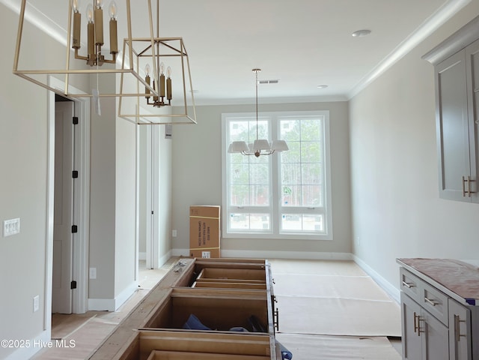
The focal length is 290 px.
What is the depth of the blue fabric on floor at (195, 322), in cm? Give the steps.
Edges: (182, 327), (210, 328)
Physical size ~ 13.5 cm
Size in the image = sqrt((210 - 182)**2 + (328 - 327)**2) = 28 px
Distance = focal length * physical size / size in the image = 290 * 13.5 / 28 = 139.8 cm
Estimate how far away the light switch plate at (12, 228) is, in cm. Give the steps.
Edges: (11, 218), (11, 235)
Physical size ~ 12.9 cm
Size in the image = 235 - 218 = 17 px
Distance = focal length * physical size / size in the image = 290 * 12.9 / 17 = 220.1 cm
